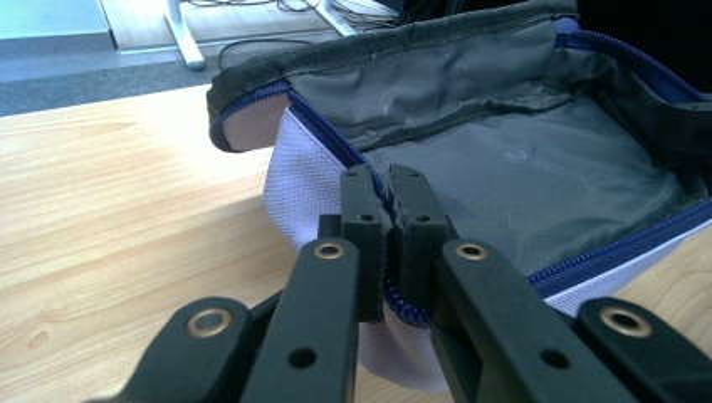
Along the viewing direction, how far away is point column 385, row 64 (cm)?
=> 18.9 centimeters.
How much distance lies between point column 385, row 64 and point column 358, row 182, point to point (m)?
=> 0.114 meters.
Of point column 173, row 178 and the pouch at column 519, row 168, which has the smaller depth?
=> The pouch at column 519, row 168.
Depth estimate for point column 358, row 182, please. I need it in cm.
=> 9.7 centimeters.
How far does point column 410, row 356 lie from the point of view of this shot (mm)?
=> 96 millimeters.
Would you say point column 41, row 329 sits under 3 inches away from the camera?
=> No.
